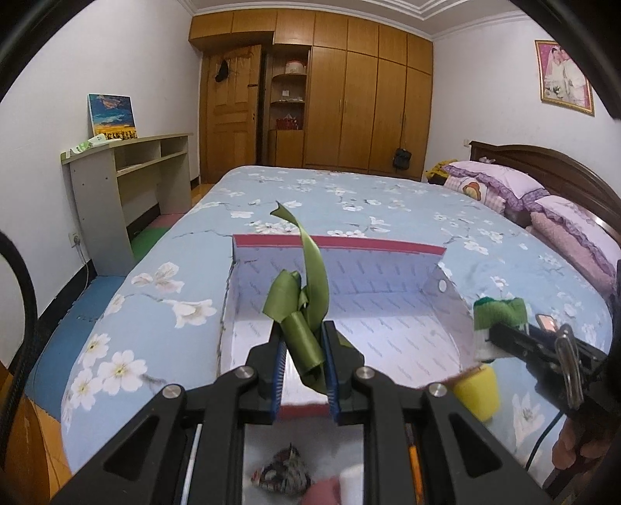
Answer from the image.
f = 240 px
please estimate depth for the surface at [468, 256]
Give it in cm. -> 50.1 centimetres.
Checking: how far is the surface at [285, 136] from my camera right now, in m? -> 2.616 metres.
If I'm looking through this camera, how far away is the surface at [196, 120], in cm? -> 257.0 centimetres.
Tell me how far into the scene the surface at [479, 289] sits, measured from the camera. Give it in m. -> 0.355 metres.
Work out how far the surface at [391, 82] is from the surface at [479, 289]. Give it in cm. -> 300.3 centimetres.
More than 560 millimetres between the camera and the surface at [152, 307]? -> No.
